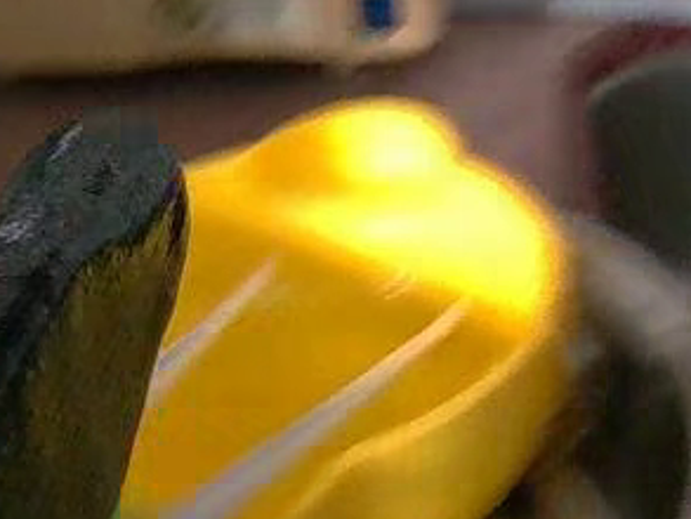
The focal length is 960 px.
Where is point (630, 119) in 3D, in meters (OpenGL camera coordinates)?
(0.128, 0.063, -0.412)

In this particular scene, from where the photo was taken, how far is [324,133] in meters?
0.24

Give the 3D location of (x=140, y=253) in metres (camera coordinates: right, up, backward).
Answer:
(-0.018, 0.001, -0.086)

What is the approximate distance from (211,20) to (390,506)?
9.91 inches

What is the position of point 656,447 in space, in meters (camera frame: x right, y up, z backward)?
(0.062, -0.037, -0.188)

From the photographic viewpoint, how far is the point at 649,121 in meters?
0.42

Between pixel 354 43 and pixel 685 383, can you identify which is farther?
pixel 354 43

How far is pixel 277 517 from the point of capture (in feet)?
0.48

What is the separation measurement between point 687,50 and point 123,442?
39.1cm

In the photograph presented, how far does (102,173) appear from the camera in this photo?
0.09 metres

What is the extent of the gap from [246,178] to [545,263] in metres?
0.08

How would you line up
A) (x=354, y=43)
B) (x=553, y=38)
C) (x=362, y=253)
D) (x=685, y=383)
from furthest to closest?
(x=553, y=38) → (x=354, y=43) → (x=362, y=253) → (x=685, y=383)

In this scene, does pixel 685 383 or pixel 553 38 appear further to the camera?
pixel 553 38

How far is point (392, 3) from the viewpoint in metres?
0.35

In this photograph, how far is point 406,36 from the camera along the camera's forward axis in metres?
0.36

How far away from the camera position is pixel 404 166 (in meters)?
0.23

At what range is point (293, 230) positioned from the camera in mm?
237

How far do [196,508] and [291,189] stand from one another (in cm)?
11.0

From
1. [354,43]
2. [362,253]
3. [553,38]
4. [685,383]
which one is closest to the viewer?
[685,383]

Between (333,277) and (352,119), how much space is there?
0.04 m

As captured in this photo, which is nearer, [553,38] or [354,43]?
[354,43]

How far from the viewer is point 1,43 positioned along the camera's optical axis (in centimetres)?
38.0

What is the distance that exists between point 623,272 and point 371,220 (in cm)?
6.1
